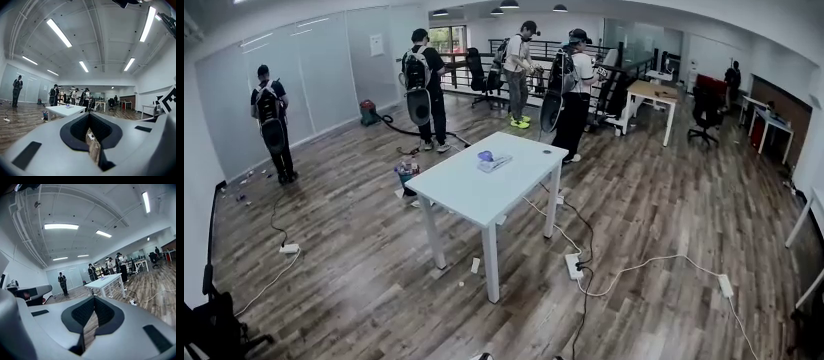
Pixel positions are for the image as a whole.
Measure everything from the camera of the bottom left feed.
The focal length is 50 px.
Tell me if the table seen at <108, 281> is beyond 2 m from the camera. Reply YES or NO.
NO

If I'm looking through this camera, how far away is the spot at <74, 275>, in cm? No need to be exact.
520 cm

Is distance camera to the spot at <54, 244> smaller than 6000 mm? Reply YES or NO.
YES

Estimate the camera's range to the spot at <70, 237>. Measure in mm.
2993 mm

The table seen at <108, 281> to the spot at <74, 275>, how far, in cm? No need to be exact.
463 cm

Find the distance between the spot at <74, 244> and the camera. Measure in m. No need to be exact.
3.96 m

